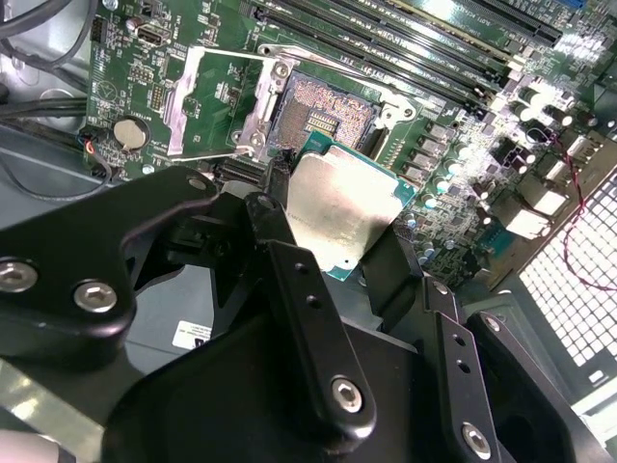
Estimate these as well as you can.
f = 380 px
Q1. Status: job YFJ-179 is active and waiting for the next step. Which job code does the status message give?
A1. The status message gives the job code YFJ-179.

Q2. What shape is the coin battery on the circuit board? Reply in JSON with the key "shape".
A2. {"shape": "round"}

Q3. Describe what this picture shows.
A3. A black robotic gripper holds a processor chip near an open socket on a green circuit board inside a computer case.

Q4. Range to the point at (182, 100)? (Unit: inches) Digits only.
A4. 9.4

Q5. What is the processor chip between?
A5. The black gripper fingers

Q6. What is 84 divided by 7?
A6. 84 divided by 7 is 12.

